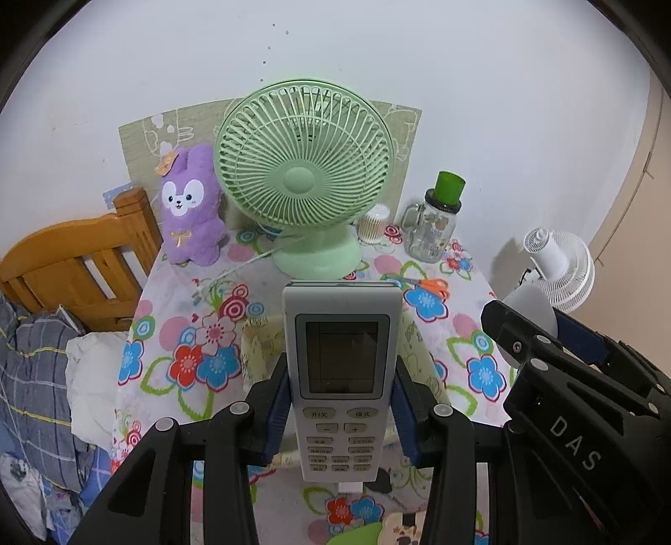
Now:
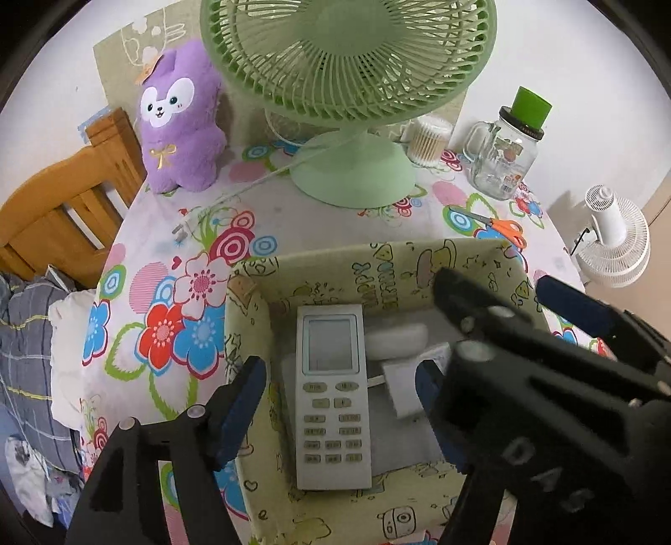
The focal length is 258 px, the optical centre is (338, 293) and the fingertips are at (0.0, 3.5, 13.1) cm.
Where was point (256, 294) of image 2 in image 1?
[255, 337]
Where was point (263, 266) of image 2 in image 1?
[259, 322]
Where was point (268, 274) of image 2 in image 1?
[262, 326]
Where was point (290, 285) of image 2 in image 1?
[274, 331]
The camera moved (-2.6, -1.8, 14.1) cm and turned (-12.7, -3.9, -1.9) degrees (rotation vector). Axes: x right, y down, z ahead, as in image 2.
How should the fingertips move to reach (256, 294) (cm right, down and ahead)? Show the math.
In image 1: (255, 337)
Lens distortion: too large to triangulate
Depth: about 14.9 cm
Right of the camera: about -4.9 cm
Down from the camera: about 0.1 cm
Offset = (right, down, depth) - fingertips = (-4.9, 0.1, 14.9) - (0.0, 3.5, 13.1) = (-4.9, -3.4, 1.8) cm
Between the fingers? no
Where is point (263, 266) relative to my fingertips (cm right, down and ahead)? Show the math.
In image 1: (259, 322)
Lens distortion: too large to triangulate
Depth: about 13.6 cm
Right of the camera: about -4.1 cm
Down from the camera: about -1.5 cm
Offset = (right, down, depth) - fingertips = (-4.1, -1.5, 13.6) - (0.0, 3.5, 13.1) = (-4.1, -5.0, 0.5) cm
Between the fingers? no
